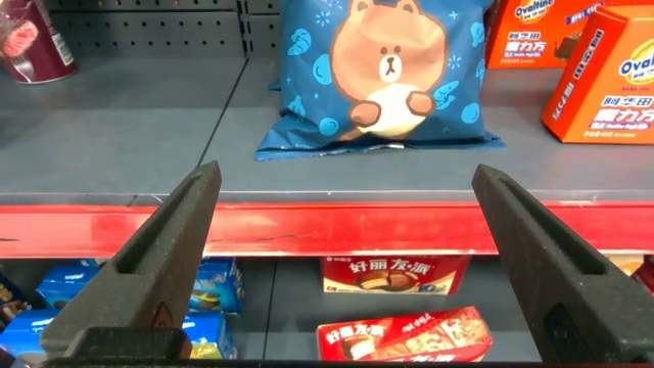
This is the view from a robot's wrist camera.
Question: How much farther from the viewer is the bear at [383, 77] than point [605, 313]?
Answer: 0.170 m

Question: How much farther from the viewer is point [211, 316] than point [546, 178]?
Answer: 0.212 m

Question: How much farther from the viewer is point [51, 297] than point [349, 33]?
Answer: 0.255 m

Question: Which has the larger distance to the camera, point [635, 195] or point [196, 24]?
Answer: point [196, 24]

Question: What is the direct line distance between the bear at [383, 77] and point [546, 178]?
Answer: 0.142 m

